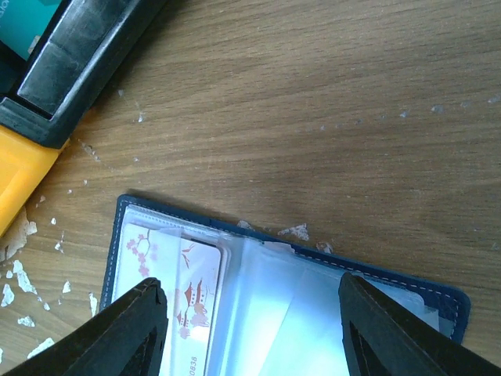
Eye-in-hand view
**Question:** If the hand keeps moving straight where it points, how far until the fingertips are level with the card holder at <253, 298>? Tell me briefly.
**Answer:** The card holder at <253, 298>: 0.8 inches.

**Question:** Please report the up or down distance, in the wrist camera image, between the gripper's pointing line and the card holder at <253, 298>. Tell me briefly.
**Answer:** That's 0.9 inches down, gripper frame.

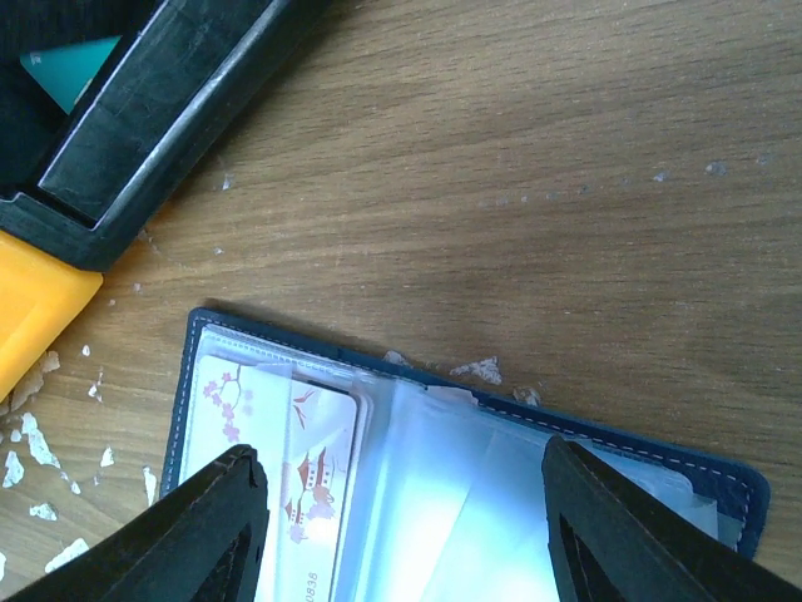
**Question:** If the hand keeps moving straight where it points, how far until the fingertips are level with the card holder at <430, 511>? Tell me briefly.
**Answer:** The card holder at <430, 511>: 0.5 inches.

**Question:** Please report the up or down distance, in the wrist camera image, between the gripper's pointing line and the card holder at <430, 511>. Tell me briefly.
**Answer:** That's 1.0 inches down, gripper frame.

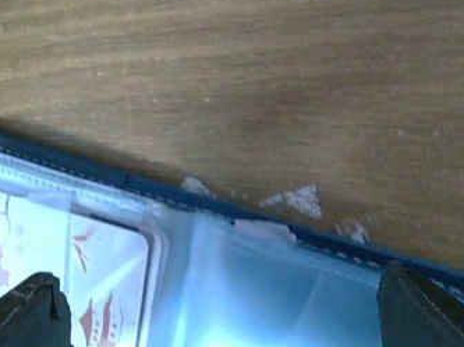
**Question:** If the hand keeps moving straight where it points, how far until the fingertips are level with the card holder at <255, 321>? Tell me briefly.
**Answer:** The card holder at <255, 321>: 0.3 inches.

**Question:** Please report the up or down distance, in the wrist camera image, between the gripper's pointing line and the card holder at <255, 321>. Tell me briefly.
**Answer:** That's 0.5 inches down, gripper frame.

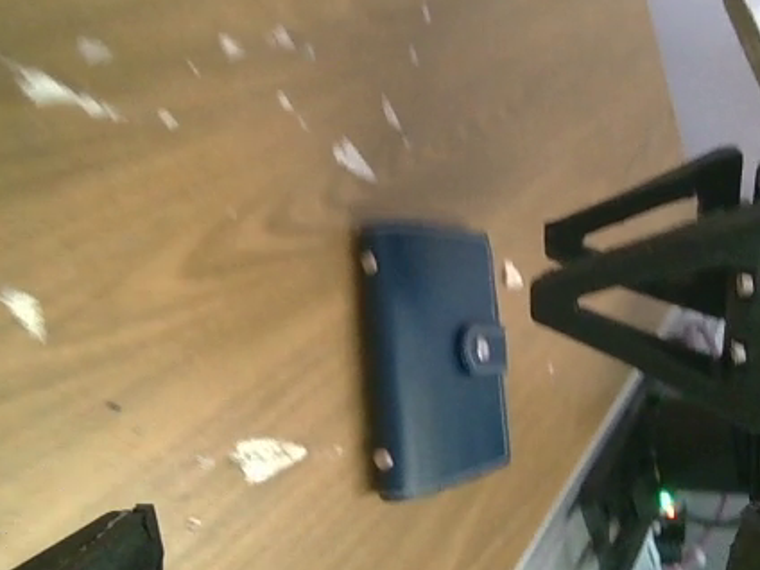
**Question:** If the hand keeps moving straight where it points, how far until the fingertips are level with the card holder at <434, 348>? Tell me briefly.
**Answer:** The card holder at <434, 348>: 6.7 inches.

